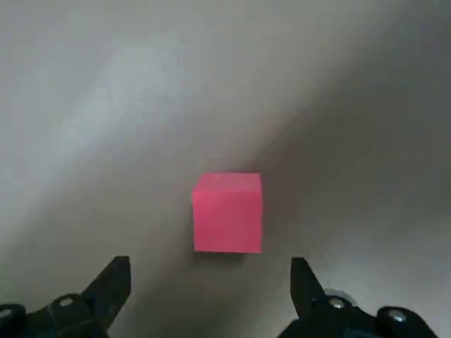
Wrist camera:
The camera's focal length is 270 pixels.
**width check, the red block vs 20 mm: is it wider
Answer yes or no.**
yes

**how far away is the red block from the camera in this shot
Roughly is fine.**
Its depth is about 229 mm.

